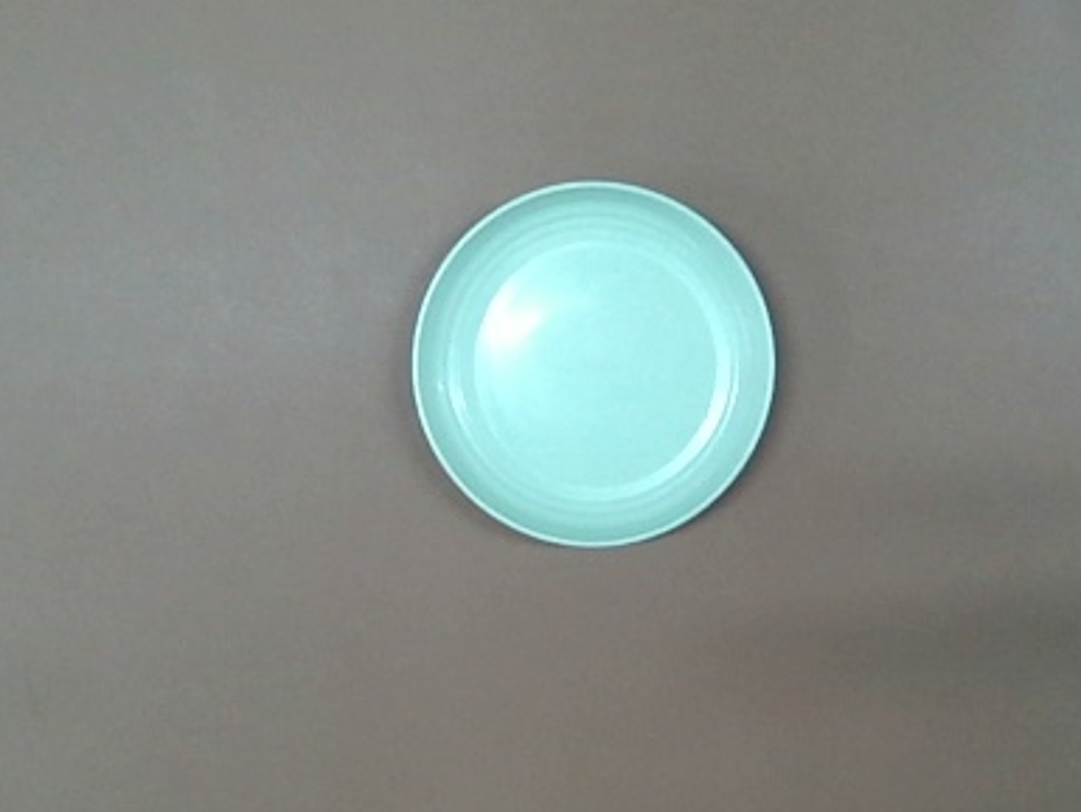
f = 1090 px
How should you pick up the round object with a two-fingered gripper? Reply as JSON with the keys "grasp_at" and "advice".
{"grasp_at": "rim", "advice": "Put one finger inside the edge and one outside, close gently, and lift slowly while keeping it level."}
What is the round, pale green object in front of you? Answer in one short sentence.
It is a shallow plate or dish.
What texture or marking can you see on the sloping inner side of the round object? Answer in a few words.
Faint concentric rings
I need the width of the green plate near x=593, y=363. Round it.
20 cm
